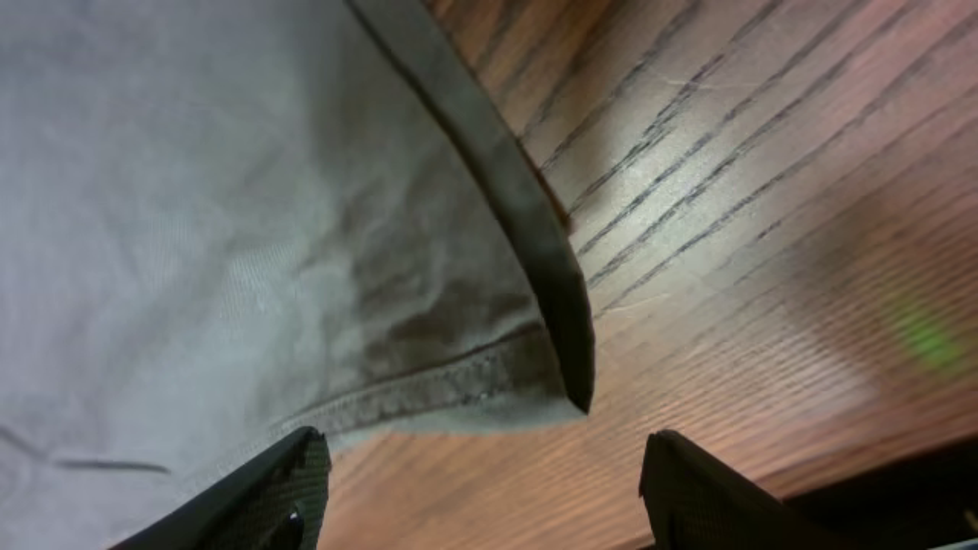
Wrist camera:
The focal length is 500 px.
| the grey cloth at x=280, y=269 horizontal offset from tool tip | left by 0.055 metres |
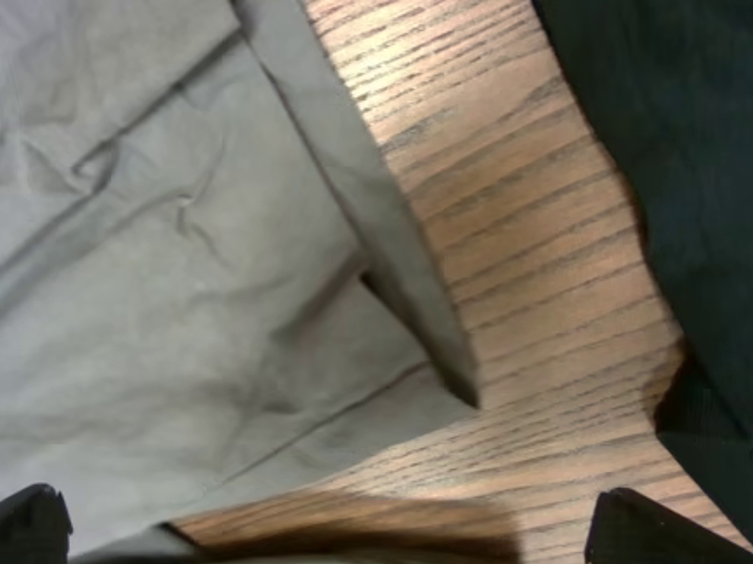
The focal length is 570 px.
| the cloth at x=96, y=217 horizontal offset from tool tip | left by 0.083 metres |
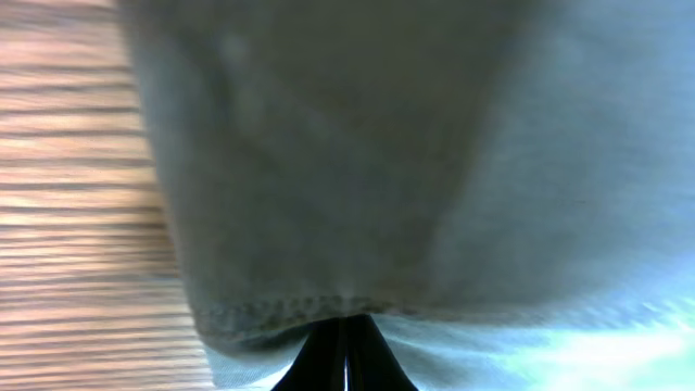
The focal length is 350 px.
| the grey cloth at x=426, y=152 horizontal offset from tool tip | right by 0.019 metres |
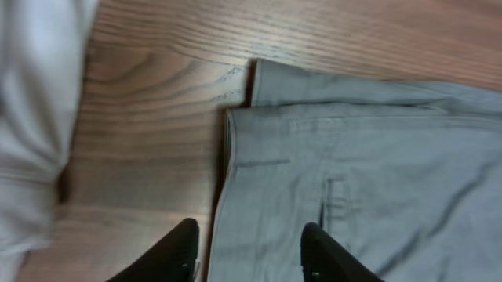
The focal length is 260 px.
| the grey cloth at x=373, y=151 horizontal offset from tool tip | right by 0.110 metres |
